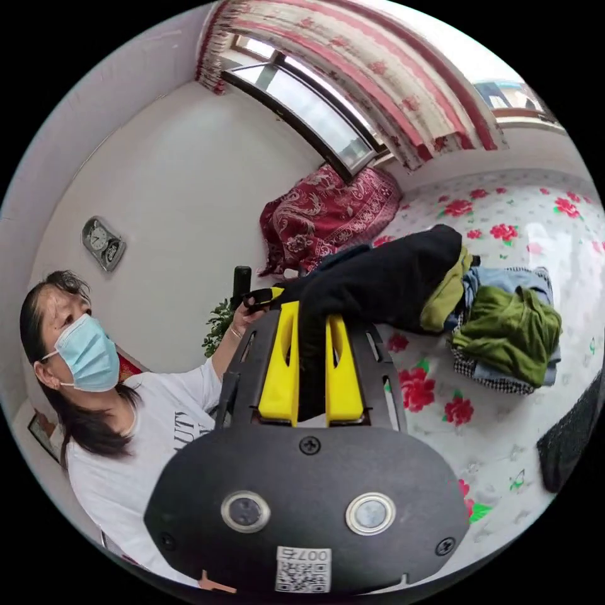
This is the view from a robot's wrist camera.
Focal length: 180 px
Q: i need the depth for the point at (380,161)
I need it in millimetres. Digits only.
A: 1063
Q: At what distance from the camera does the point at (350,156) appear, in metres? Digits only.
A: 1.051
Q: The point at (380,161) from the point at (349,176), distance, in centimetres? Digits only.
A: 37.5
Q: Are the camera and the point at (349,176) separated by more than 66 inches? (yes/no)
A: No.
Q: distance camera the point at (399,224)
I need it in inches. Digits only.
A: 40.6
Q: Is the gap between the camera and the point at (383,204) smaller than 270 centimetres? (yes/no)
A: Yes.
